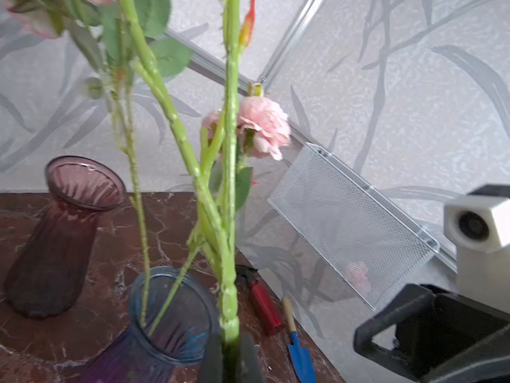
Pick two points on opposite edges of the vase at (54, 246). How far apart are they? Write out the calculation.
True size ≈ 22.4 cm
Edge pixels: (23, 314), (95, 161)
Size in the image = √((95 − 23)² + (314 − 161)²) = 169 px
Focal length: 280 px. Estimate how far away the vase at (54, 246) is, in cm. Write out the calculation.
Distance from the camera = focal length × true size / size in the image = 280 × 22.4 / 169 = 37.1 cm
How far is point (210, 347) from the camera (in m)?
0.085
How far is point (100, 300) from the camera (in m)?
0.486
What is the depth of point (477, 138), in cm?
59.7
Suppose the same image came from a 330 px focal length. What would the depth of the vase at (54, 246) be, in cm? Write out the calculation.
Distance from the camera = focal length × true size / size in the image = 330 × 22.4 / 169 = 43.7 cm
